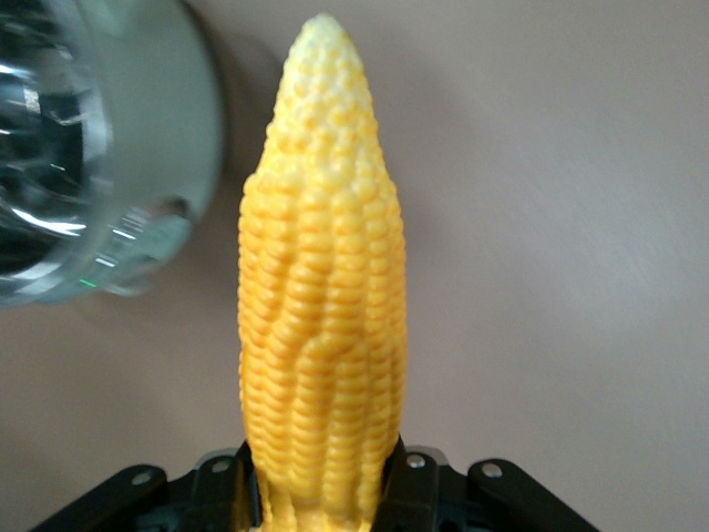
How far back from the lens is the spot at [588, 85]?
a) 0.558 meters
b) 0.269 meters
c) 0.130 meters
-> b
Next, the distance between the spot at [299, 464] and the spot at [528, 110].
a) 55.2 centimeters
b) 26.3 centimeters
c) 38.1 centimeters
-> b
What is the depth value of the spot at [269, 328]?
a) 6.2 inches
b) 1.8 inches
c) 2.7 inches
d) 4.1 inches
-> d
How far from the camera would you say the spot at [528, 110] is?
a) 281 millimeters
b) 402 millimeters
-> a
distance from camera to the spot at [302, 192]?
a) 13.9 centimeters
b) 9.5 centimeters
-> b
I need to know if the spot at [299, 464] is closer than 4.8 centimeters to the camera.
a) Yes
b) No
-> b
